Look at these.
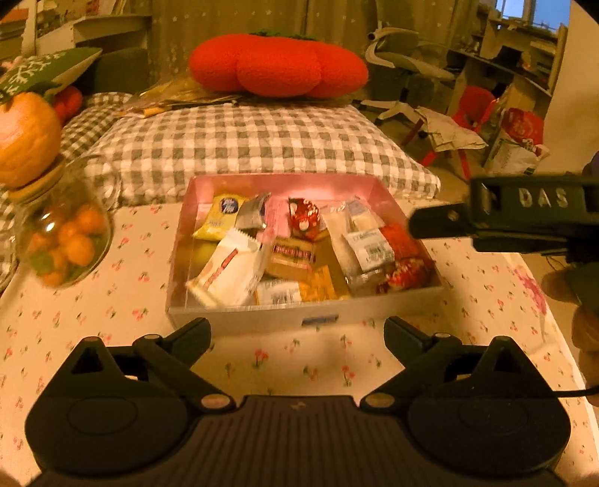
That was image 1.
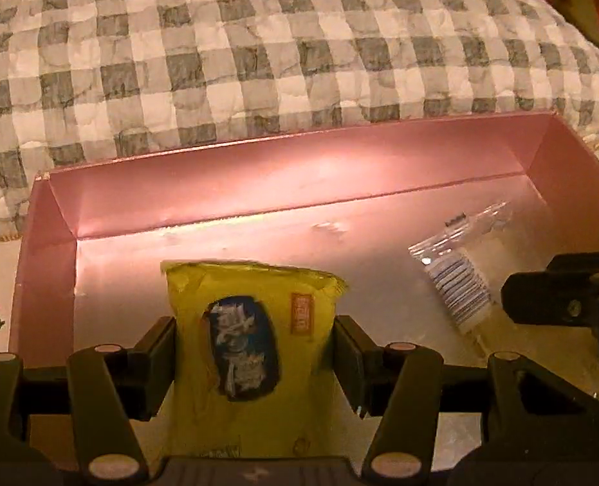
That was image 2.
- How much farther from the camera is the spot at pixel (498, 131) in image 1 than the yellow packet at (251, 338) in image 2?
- 110.5 centimetres.
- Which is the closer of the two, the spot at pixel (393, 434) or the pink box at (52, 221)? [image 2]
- The spot at pixel (393, 434).
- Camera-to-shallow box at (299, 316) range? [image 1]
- 22.6 centimetres.
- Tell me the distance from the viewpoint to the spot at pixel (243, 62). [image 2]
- 20.9 centimetres.
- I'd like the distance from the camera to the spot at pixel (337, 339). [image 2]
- 14.3 centimetres.
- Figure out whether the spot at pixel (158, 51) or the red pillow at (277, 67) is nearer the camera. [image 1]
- The red pillow at (277, 67).
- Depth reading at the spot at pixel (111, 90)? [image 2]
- 19.7 centimetres.
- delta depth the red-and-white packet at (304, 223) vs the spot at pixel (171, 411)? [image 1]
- 24.2 centimetres.
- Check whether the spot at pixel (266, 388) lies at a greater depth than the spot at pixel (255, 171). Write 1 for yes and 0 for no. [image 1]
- 0
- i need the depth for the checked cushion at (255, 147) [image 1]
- 36.5 centimetres.
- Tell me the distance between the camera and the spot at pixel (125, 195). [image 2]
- 19.4 centimetres.
